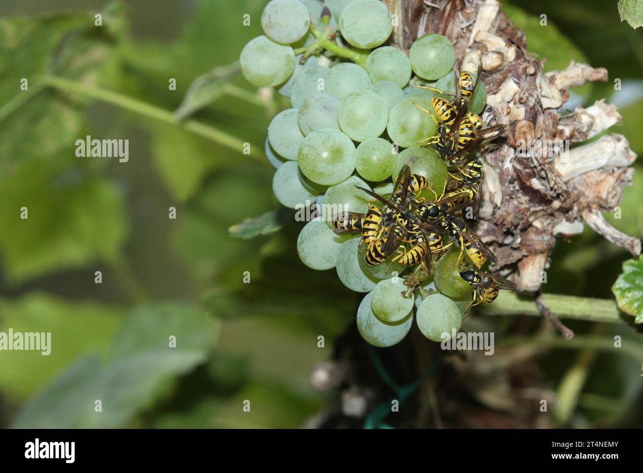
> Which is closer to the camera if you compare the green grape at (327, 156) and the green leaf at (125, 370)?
the green grape
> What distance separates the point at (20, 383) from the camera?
0.450 m
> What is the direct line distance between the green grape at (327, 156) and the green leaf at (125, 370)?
0.185 m
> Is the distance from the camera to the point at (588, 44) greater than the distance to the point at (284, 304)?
yes
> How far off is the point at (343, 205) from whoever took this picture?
0.193 m
